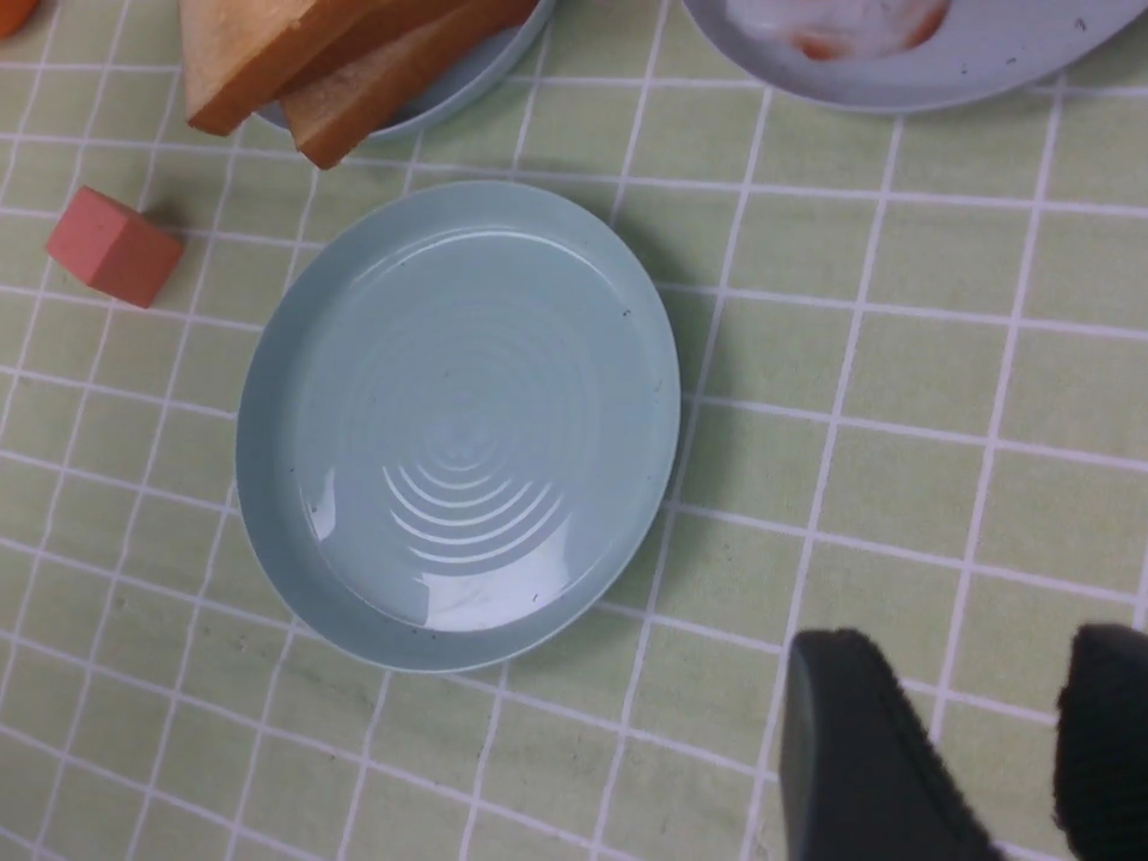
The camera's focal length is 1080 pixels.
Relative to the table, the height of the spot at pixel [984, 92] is 15 mm.
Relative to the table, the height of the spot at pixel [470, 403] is 0 mm.
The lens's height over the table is 363 mm.
